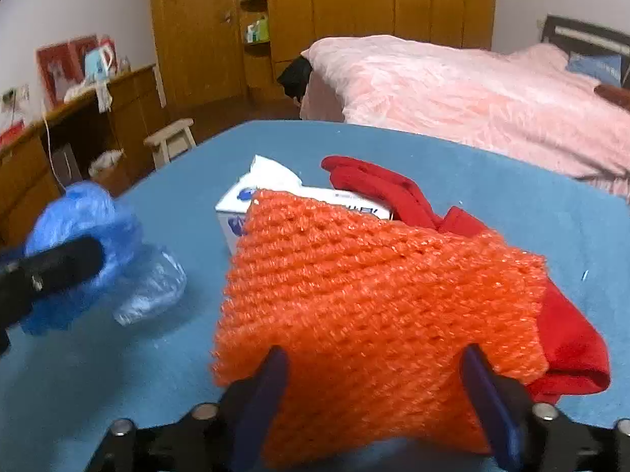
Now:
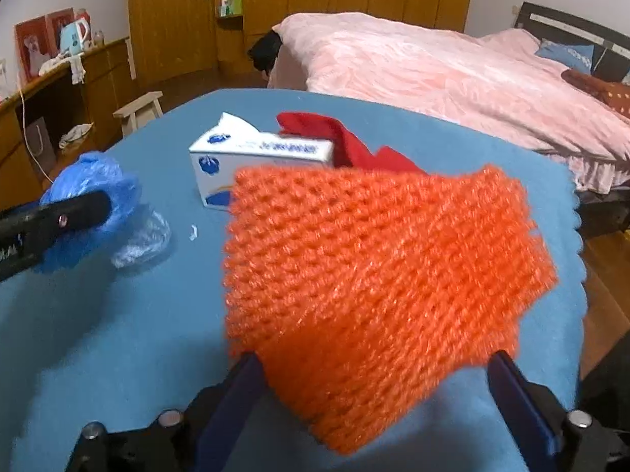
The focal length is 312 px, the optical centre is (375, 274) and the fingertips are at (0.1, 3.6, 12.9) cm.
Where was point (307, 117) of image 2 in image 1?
[359, 166]
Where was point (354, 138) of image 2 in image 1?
[415, 195]
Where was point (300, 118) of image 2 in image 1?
[352, 167]
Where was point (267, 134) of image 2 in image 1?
[314, 189]
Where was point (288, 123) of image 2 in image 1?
[338, 175]
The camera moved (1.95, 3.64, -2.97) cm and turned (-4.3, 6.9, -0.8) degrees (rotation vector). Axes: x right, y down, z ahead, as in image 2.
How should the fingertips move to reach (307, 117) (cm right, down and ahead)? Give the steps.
Match in image 1: (359, 166)
Lens distortion: too large to triangulate
Estimated depth ≈ 18.3 cm
Right of the camera ≈ -4.5 cm
Down from the camera ≈ -10.3 cm
From the fingertips = (right, down, depth) - fingertips = (-4.5, -10.3, 18.3) - (0.1, 3.6, 12.9) = (-4.6, -13.9, 5.4) cm
If I closed now, would that point be between the fingertips? no
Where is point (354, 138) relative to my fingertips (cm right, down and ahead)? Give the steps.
Match in image 1: (415, 195)
Lens distortion: too large to triangulate
Estimated depth ≈ 18.9 cm
Right of the camera ≈ -1.4 cm
Down from the camera ≈ -8.9 cm
From the fingertips = (right, down, depth) - fingertips = (-1.4, -8.9, 18.9) - (0.1, 3.6, 12.9) = (-1.5, -12.5, 6.0) cm
If I closed now, would that point be between the fingertips? no
